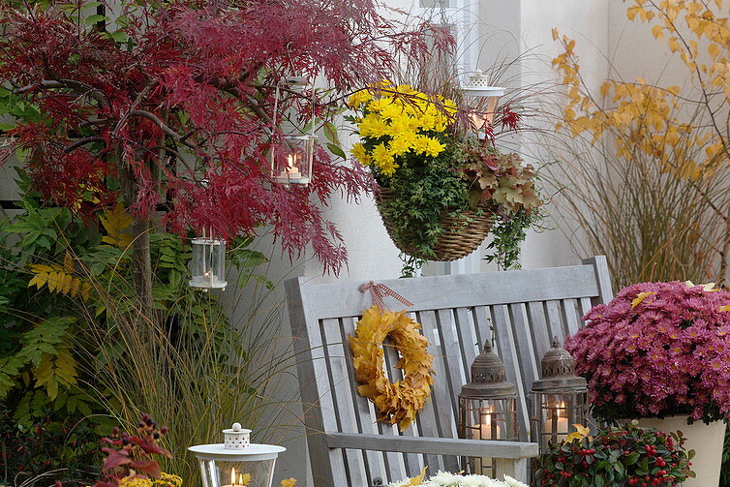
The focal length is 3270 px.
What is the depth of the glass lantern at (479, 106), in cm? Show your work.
Edges: (487, 76), (468, 125)
Physical span ≈ 17.1 cm
Span in the image = √((487 − 468)² + (125 − 76)²) = 53 px
Depth = focal length × physical span ÷ span in the image = 3270 × 17.1 ÷ 53 = 1055.0 cm
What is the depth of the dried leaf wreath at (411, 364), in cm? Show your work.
Edges: (378, 306), (401, 431)
Physical span ≈ 34.6 cm
Span in the image = √((401 − 378)² + (431 − 306)²) = 127 px
Depth = focal length × physical span ÷ span in the image = 3270 × 34.6 ÷ 127 = 890.9 cm
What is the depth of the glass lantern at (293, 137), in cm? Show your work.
Edges: (297, 76), (290, 185)
Physical span ≈ 30.4 cm
Span in the image = √((297 − 290)² + (185 − 76)²) = 109 px
Depth = focal length × physical span ÷ span in the image = 3270 × 30.4 ÷ 109 = 912.0 cm
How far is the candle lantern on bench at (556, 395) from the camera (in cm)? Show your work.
Edges: (554, 338), (562, 440)
Physical span ≈ 29.4 cm
Span in the image = √((562 − 554)² + (440 − 338)²) = 102 px
Depth = focal length × physical span ÷ span in the image = 3270 × 29.4 ÷ 102 = 942.5 cm
